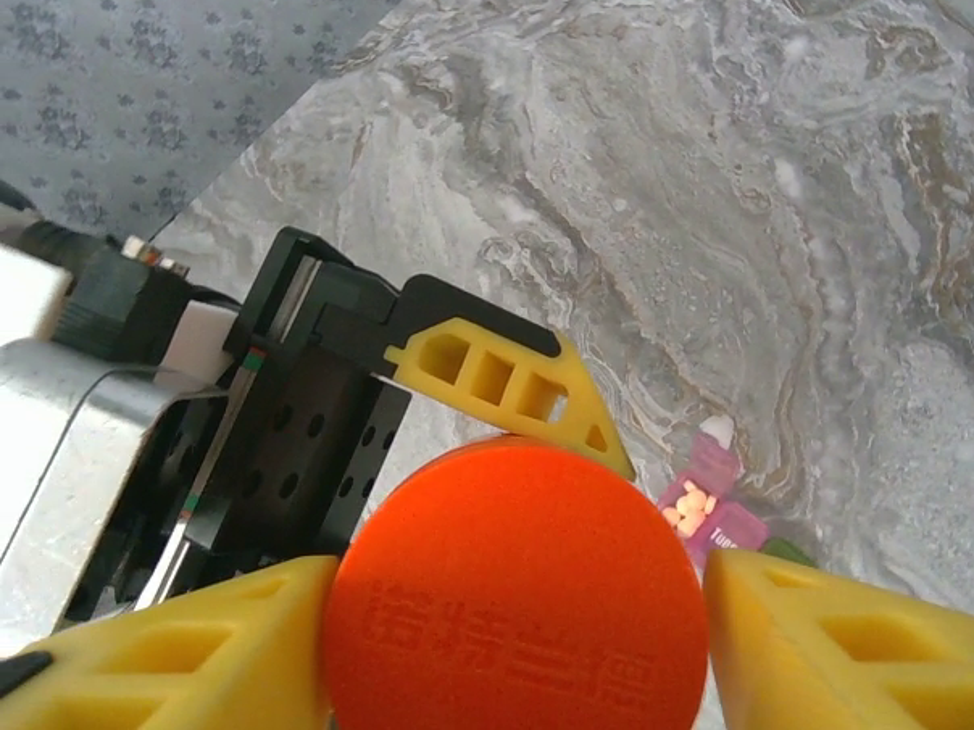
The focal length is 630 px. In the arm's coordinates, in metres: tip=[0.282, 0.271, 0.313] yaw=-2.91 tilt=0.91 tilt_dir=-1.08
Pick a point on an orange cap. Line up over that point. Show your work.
Orange cap: pixel (518, 592)
Going straight down, the gripper lands at: (525, 582)
Gap right in the picture ~ 0.003 m
Gap up in the picture ~ -0.003 m
Picture right, in the arm's axes = (cos(yaw), sin(yaw)) = (cos(-2.91), sin(-2.91)) = (-0.973, -0.230)
Picture up, in the arm's axes = (-sin(yaw), cos(yaw)) = (0.230, -0.973)
Move = gap right * picture right + gap up * picture up = 0.003 * (-0.973, -0.230) + (-0.003) * (0.230, -0.973) = (-0.004, 0.002) m
Target = tip + move = (0.282, 0.271) + (-0.004, 0.002) = (0.278, 0.273) m
Distance to move = sqrt((-0.004)**2 + 0.002**2) = 0.004 m
Lined up already (within 0.02 m)? 0.004 < 0.02, so yes
